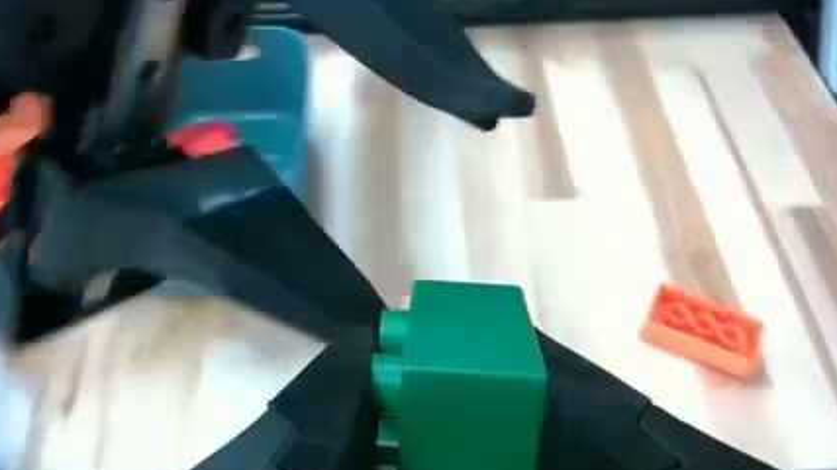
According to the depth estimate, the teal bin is 52.1cm from the camera.
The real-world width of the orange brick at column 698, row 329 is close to 3.8cm.
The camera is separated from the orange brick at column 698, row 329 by 38.2cm.
